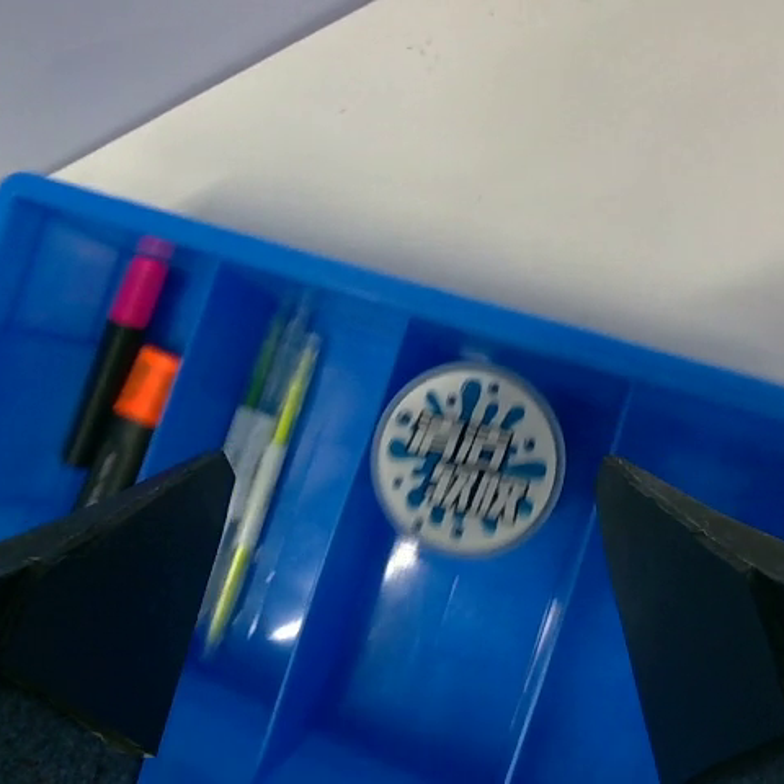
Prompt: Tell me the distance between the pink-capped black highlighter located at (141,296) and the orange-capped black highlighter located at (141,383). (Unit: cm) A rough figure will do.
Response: approximately 4 cm

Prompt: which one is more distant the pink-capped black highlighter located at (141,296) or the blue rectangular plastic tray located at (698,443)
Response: the pink-capped black highlighter

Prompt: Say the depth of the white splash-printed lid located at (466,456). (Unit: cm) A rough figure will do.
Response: approximately 21 cm

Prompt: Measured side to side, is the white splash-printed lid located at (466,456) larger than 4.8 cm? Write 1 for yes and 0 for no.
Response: 1

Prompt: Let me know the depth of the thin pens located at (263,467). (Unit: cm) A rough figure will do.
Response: approximately 29 cm

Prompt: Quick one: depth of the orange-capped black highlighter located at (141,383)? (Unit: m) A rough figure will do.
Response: approximately 0.30 m

